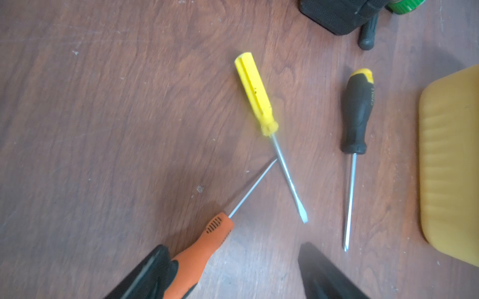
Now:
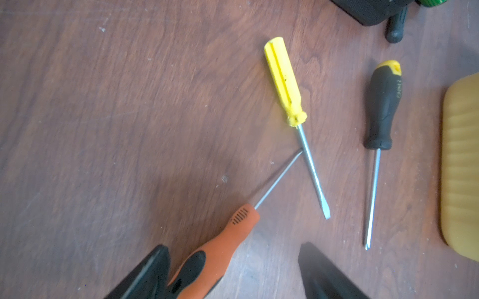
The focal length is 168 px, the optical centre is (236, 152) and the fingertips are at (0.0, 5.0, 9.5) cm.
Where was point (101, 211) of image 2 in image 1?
[77, 225]
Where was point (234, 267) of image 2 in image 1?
[212, 274]
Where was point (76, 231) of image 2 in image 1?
[52, 246]
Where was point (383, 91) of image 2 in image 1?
[358, 98]
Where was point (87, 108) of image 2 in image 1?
[61, 128]
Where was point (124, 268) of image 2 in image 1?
[101, 279]
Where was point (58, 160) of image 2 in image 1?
[34, 178]
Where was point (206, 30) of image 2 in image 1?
[178, 47]
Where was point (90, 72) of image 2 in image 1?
[64, 94]
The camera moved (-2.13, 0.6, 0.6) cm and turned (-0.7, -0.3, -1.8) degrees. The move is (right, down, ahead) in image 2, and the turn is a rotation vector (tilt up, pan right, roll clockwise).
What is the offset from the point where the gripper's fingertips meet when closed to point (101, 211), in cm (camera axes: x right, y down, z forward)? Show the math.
Match in image 1: (77, 225)
Lens distortion: small
With the camera's turn undone = (77, 225) rotated by (0.7, 0.3, 1.8) degrees = (77, 217)
Shift in x = 77 - 101 = -24 px
Pixels from centre = 77 - 236 = -159 px
Depth = (focal length · move right - pixels from centre · move ahead) / shift = (168 · (-2.13) - (-159) · 0.6) / (-24) = (-357.84 - (-95.4)) / (-24) = -262.44 / (-24) = 10.9 cm
Right of the camera ≈ -8.8 cm
Down from the camera ≈ 3.6 cm
Offset = (right, down, depth) - fingertips = (-8.8, 3.6, 10.9) - (0.0, 5.0, 9.5) = (-8.8, -1.4, 1.4) cm
If I closed now, would that point be between the fingertips? no
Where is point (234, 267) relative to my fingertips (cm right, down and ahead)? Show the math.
Match in image 1: (212, 274)
Lens distortion: small
With the camera's turn undone = (212, 274) rotated by (0.7, 0.3, 1.8) degrees = (209, 270)
Shift in x = 209 - 234 = -25 px
Pixels from centre = 209 - 236 = -27 px
Depth = (focal length · move right - pixels from centre · move ahead) / shift = (168 · (-2.13) - (-27) · 0.6) / (-25) = (-357.84 - (-16.2)) / (-25) = -341.64 / (-25) = 13.7 cm
Right of the camera ≈ -0.1 cm
Down from the camera ≈ 8.8 cm
Offset = (right, down, depth) - fingertips = (-0.1, 8.8, 13.7) - (0.0, 5.0, 9.5) = (-0.1, 3.8, 4.2) cm
If I closed now, would that point be between the fingertips? no
